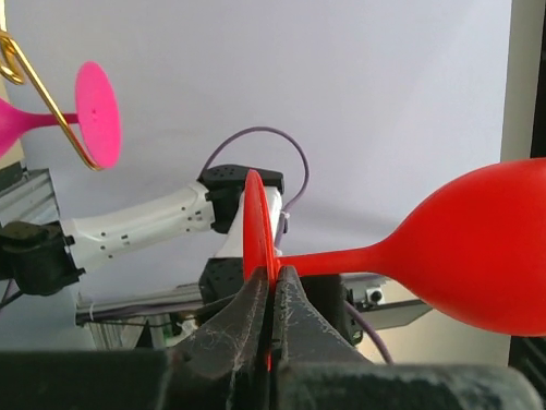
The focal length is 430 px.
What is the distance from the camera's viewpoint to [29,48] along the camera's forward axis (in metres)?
0.759

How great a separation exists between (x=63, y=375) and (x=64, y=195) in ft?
2.985

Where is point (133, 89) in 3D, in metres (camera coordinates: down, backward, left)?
(-0.211, -0.789, 0.255)

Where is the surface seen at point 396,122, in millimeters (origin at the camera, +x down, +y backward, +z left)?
(-162, -821, -243)

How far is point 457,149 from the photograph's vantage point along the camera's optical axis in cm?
84.4

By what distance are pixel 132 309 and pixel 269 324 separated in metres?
0.866

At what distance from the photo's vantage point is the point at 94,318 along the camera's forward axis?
898 millimetres

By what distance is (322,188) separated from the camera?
86.2cm

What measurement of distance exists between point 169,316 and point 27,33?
0.588m

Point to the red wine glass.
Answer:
(533, 258)

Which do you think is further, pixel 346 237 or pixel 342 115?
pixel 346 237

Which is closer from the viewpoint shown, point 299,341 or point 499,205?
point 299,341

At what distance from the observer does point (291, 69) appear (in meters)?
0.783

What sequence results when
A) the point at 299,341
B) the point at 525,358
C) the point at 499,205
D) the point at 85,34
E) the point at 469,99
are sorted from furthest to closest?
1. the point at 525,358
2. the point at 469,99
3. the point at 85,34
4. the point at 499,205
5. the point at 299,341

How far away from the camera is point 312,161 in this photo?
84.3 cm

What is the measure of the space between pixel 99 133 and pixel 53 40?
22.44 inches

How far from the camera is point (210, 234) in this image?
0.883 m

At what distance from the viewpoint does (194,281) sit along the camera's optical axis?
91.7 centimetres
